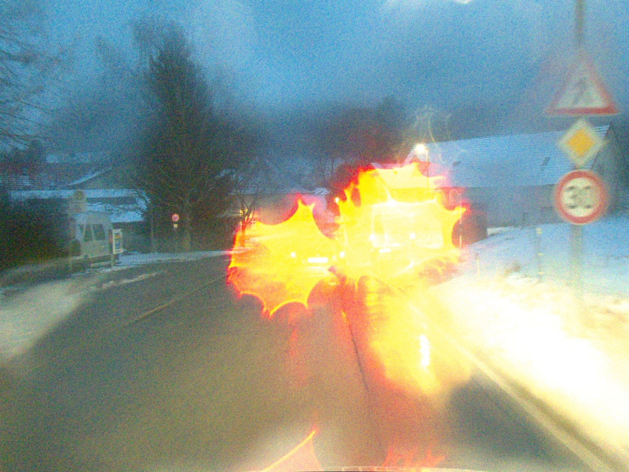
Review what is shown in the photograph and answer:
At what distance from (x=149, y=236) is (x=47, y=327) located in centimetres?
4304

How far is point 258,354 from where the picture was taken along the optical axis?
327 inches

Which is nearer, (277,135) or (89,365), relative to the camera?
(89,365)

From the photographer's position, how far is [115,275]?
25.2 meters

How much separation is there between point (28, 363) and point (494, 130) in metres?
7.00

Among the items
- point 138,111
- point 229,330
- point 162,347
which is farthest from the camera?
point 138,111

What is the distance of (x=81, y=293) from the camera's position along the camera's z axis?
18.1 m

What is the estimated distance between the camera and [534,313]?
29.8 feet

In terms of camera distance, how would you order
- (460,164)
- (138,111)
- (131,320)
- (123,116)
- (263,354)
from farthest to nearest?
(460,164) → (123,116) → (138,111) → (131,320) → (263,354)

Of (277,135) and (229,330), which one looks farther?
(277,135)

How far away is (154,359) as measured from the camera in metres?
8.62

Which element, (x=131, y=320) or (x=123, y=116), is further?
(x=123, y=116)

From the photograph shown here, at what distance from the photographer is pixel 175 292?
19.1 m

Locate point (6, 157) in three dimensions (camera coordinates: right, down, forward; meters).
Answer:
(-5.40, -1.31, 11.41)

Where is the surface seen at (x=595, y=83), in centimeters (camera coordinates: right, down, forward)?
(313, -162, 695)

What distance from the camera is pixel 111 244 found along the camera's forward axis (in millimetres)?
28488

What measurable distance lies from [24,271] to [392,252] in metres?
14.6

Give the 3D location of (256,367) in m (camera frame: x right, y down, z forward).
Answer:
(-0.68, 1.49, 7.58)

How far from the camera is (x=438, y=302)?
12.6 metres

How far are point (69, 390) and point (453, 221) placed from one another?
33.0m

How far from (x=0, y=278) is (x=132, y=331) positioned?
10.6 m

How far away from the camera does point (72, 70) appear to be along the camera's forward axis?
476 inches

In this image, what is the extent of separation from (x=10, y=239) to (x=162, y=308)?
762 centimetres
